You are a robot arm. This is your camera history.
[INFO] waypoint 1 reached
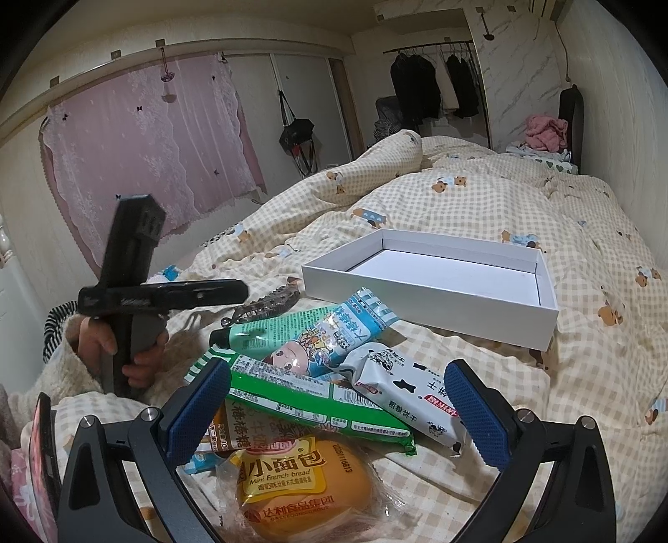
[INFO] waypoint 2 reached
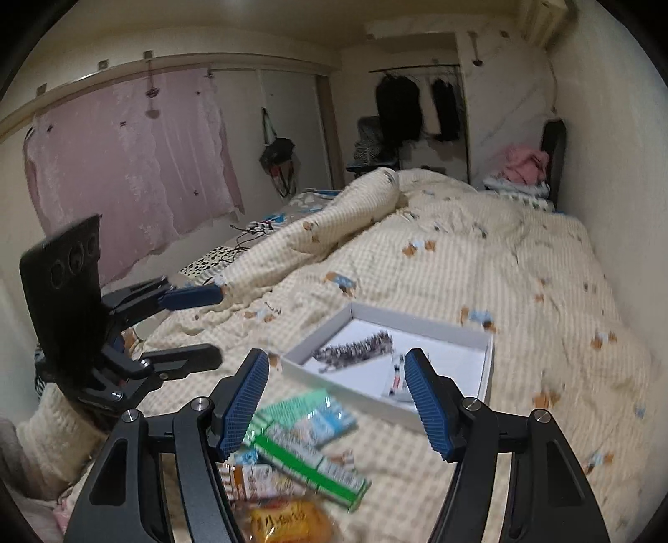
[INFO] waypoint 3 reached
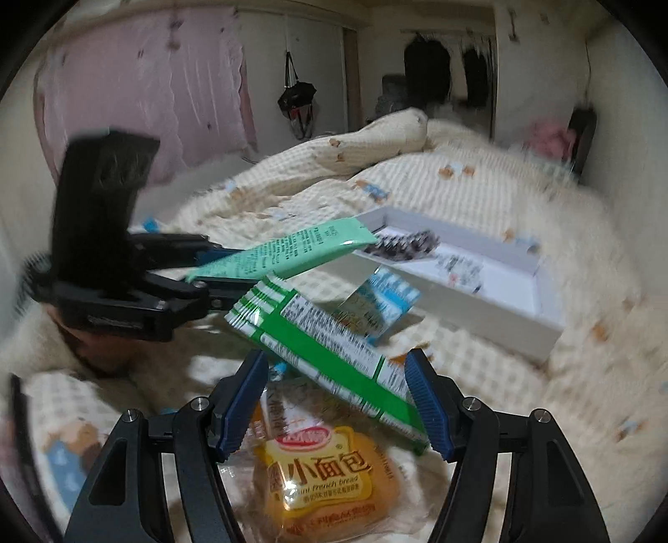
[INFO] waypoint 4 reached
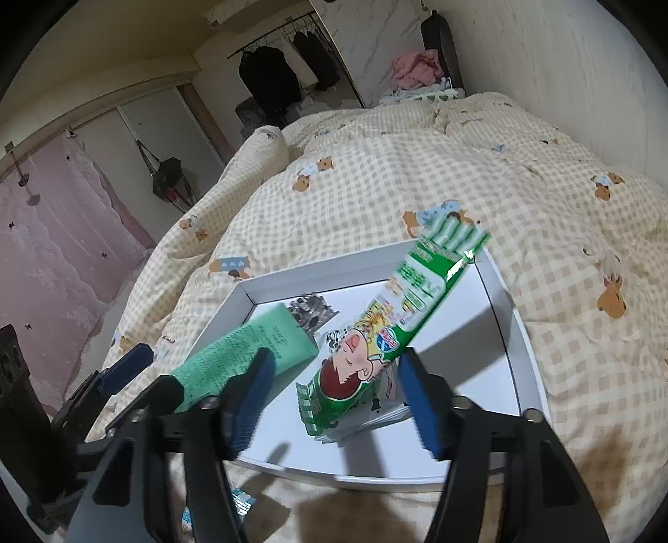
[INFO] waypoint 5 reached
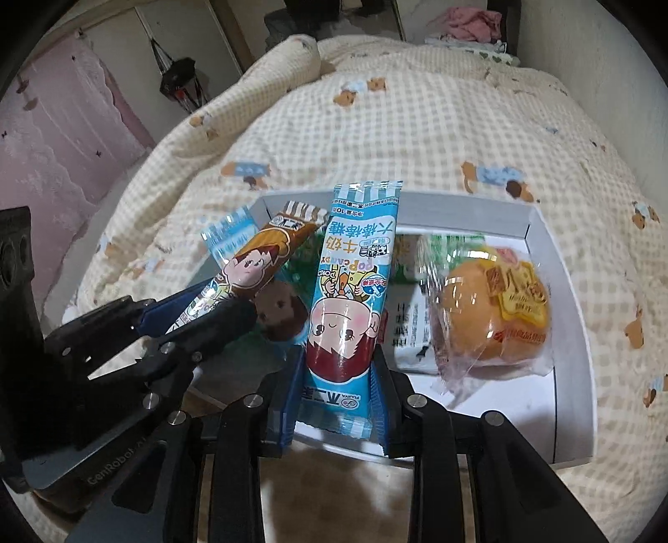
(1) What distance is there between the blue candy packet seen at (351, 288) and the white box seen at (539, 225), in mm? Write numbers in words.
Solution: one hundred sixty-four millimetres
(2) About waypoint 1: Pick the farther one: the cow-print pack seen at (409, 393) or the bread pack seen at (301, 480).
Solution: the cow-print pack
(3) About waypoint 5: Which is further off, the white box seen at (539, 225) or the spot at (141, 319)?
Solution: the white box seen at (539, 225)
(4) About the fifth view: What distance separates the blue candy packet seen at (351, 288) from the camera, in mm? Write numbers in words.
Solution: one hundred nineteen millimetres
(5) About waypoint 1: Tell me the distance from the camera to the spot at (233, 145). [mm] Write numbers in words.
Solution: one thousand five hundred twelve millimetres
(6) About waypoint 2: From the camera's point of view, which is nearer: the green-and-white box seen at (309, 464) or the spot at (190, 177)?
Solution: the green-and-white box seen at (309, 464)
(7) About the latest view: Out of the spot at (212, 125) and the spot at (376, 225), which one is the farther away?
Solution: the spot at (212, 125)
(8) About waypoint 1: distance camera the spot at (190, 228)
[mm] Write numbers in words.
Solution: one thousand four hundred thirty-two millimetres
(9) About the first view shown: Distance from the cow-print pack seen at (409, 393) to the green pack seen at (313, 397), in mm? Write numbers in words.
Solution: fifty-three millimetres
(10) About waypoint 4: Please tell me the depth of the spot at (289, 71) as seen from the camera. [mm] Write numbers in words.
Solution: one thousand six hundred nine millimetres
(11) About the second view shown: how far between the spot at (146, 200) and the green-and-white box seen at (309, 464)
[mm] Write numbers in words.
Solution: one thousand six hundred thirty-one millimetres
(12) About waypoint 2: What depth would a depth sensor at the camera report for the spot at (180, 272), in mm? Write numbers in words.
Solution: one thousand one hundred forty millimetres
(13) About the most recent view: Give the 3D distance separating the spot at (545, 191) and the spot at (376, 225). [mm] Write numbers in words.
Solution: one hundred eighty-six millimetres
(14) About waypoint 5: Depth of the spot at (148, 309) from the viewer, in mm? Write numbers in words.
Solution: one hundred fourteen millimetres
